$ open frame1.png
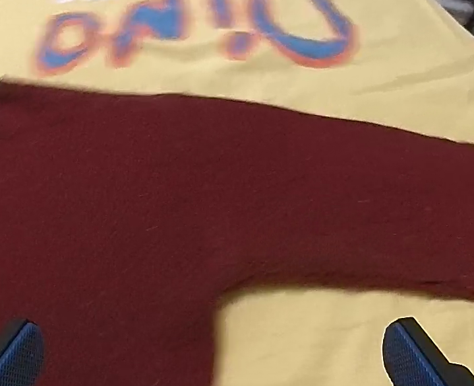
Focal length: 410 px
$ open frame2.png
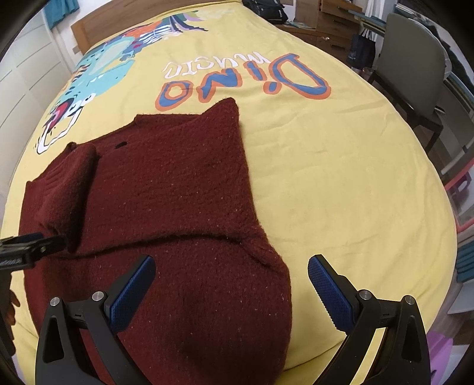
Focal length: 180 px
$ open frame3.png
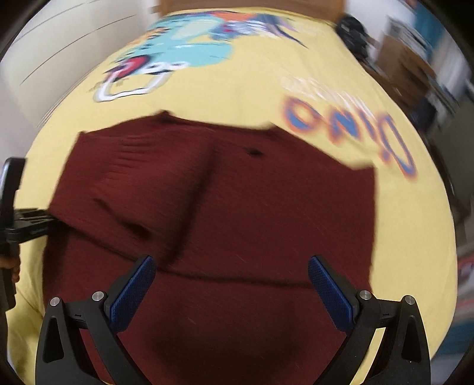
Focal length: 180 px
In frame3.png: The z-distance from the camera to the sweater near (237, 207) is 20cm.
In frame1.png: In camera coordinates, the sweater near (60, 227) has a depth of 27cm.
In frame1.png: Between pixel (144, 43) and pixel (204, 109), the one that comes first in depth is pixel (204, 109).
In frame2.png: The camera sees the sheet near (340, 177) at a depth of 20cm.
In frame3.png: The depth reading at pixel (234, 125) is 27cm.
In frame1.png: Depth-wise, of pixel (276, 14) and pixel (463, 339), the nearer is pixel (463, 339).
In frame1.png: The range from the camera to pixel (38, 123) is 33cm.
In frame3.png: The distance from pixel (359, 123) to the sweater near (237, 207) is 34cm.
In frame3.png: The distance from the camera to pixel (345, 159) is 25cm.
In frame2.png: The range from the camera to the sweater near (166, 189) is 19cm.
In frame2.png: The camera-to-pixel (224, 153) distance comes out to 20cm.
